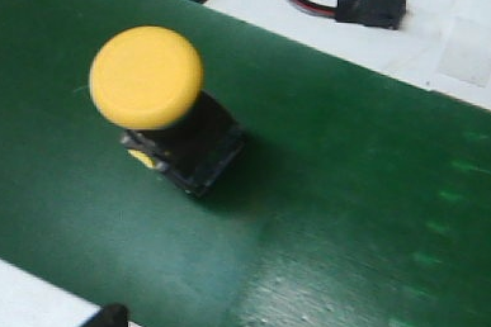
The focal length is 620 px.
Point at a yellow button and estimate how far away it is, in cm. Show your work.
Location: (146, 76)
Edge pixels: (90, 78), (202, 78)
Size in pixels = 202 - 90 = 112 px
True size ≈ 3.5 cm
Depth = focal length × true size / size in pixels = 620 × 3.5 / 112 = 19.4 cm
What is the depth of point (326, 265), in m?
0.259
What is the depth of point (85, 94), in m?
0.291
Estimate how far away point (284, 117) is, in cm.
28.2
